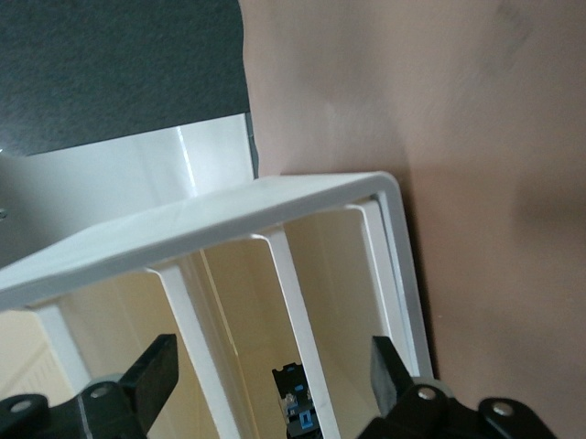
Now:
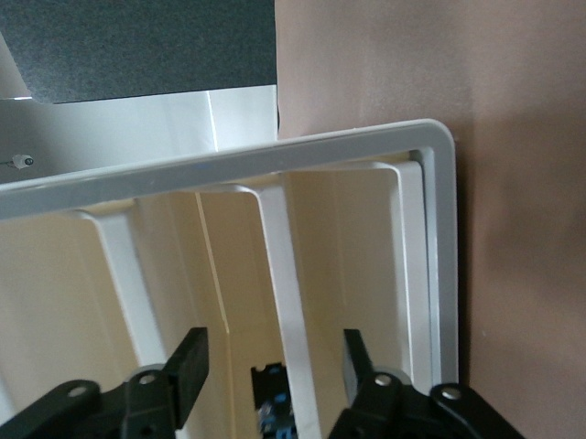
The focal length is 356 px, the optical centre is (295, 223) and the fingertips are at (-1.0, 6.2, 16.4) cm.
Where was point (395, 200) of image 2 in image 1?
[364, 229]
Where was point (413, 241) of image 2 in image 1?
[381, 257]
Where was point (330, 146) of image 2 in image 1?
[315, 200]
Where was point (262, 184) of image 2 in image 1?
[269, 230]
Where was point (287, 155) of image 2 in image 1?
[286, 209]
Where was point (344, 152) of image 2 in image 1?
[324, 202]
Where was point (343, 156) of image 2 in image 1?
[324, 205]
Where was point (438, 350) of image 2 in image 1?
[410, 333]
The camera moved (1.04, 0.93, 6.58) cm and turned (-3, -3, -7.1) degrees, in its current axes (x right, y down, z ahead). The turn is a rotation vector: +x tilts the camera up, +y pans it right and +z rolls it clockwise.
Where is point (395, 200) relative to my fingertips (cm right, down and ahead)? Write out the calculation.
In image 1: (364, 229)
Lens distortion: small
Corrected for the turn = (364, 229) rotated by (3, 3, 7.1) degrees = (383, 220)
Shift in y = 220 - 200 = 20 px
Pixels from centre = 220 - 223 = -3 px
Depth = (focal length * move down - pixels from centre * move ahead) / shift = (356 * 0.93 - (-3) * 6.58) / 20 = (331.08 - (-19.74)) / 20 = 350.82 / 20 = 17.5 cm
Right of the camera = (x - centre x) * depth / focal length = (395 - 295) * 17.5 / 356 = 4.9 cm
Down from the camera = (y - centre y) * depth / focal length = (200 - 223) * 17.5 / 356 = -1.1 cm
From the fingertips = (right, down, depth) - fingertips = (4.9, -1.1, 17.5) - (-1.0, 6.2, 16.4) = (5.9, -7.3, 1.1) cm
Between the fingers? no
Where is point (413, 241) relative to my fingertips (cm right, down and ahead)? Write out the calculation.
In image 1: (381, 257)
Lens distortion: small
Corrected for the turn = (381, 257) rotated by (3, 3, 7.1) degrees = (397, 250)
Shift in x = 397 - 413 = -16 px
Pixels from centre = 397 - 295 = 102 px
Depth = (focal length * move right - pixels from centre * move ahead) / shift = (356 * 1.04 - 102 * 6.58) / (-16) = (370.24 - 671.16) / (-16) = -300.92 / (-16) = 18.8 cm
Right of the camera = (x - centre x) * depth / focal length = (413 - 295) * 18.8 / 356 = 6.2 cm
Down from the camera = (y - centre y) * depth / focal length = (241 - 223) * 18.8 / 356 = 1.0 cm
From the fingertips = (right, down, depth) - fingertips = (6.2, 1.0, 18.8) - (-1.0, 6.2, 16.4) = (7.2, -5.2, 2.4) cm
Between the fingers? no
